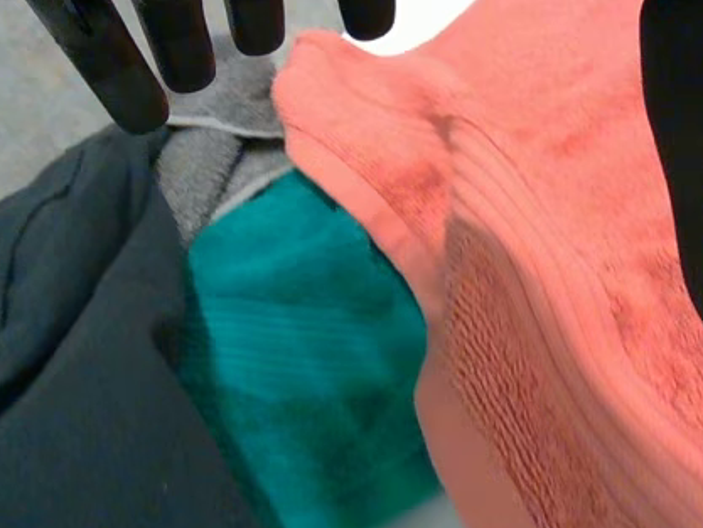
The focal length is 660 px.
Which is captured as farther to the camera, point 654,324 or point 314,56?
point 314,56

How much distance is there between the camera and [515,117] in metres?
0.32

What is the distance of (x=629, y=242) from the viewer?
0.749 ft

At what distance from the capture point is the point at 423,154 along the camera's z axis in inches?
12.00

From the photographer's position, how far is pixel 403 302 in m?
0.28

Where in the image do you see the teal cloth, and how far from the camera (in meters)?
(302, 368), 0.273 meters

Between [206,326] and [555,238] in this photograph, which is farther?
[206,326]

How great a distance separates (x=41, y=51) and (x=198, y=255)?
399mm

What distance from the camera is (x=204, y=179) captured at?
1.109ft

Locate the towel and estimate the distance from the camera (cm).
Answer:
[597, 368], 19.5 cm

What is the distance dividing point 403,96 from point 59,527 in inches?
9.60

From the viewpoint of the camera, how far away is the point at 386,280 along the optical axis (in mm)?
277

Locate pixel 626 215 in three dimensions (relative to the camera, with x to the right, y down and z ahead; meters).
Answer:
(0.102, -0.018, 0.240)

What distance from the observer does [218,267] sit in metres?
0.29

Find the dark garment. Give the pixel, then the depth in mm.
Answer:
(22, 420), 181 mm

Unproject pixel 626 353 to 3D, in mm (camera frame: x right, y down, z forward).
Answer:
(84, 27, 198)

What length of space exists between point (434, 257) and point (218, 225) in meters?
0.11

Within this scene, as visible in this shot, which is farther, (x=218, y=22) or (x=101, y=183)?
(x=218, y=22)

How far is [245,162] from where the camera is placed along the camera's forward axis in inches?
14.29

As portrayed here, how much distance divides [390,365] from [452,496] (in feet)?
0.25
